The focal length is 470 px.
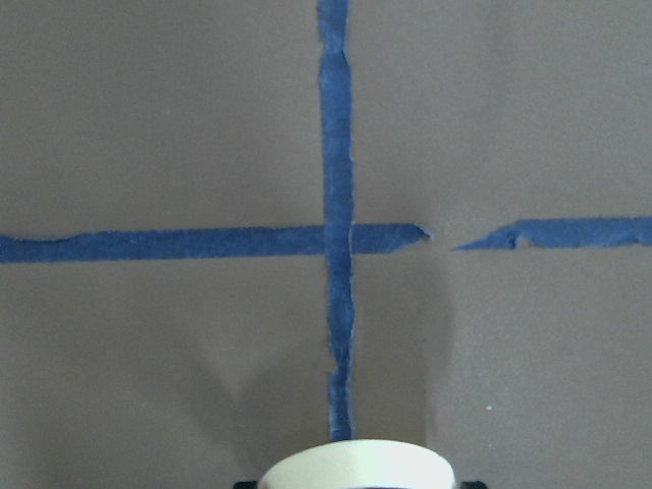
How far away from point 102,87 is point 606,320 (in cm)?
18.7

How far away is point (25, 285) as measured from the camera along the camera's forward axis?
0.537ft

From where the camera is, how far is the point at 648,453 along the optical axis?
17.5cm

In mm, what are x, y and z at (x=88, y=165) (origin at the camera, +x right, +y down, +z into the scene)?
(-79, -27, 156)

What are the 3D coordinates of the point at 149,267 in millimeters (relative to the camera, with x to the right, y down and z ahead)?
(-61, 7, 163)

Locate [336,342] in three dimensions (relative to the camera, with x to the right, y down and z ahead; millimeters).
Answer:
(4, 34, 167)

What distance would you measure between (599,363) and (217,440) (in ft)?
0.46

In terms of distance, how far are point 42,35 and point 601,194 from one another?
0.19 meters

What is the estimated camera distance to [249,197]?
15.8cm

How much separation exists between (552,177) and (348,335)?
3.41 inches

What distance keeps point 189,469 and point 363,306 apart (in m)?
0.09

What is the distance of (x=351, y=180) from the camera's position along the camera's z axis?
0.16 metres

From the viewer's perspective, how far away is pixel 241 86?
0.498ft

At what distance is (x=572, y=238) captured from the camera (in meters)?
0.16

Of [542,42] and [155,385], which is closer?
[542,42]

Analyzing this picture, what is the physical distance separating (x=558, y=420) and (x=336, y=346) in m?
0.09

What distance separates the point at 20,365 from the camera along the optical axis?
6.65 inches

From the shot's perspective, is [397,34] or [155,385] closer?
[397,34]

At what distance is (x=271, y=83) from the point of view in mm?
152

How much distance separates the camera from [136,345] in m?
0.17
